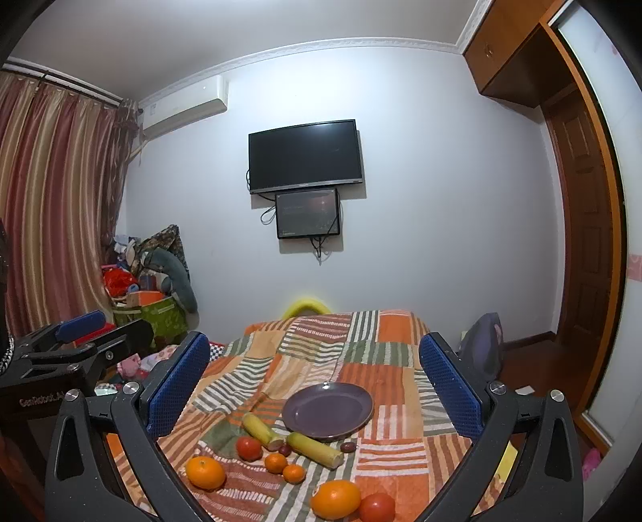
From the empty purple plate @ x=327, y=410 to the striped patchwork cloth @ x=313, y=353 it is 11 inches.
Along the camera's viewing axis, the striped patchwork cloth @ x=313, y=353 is 29 inches out.
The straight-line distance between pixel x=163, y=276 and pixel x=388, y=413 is 67 inches.
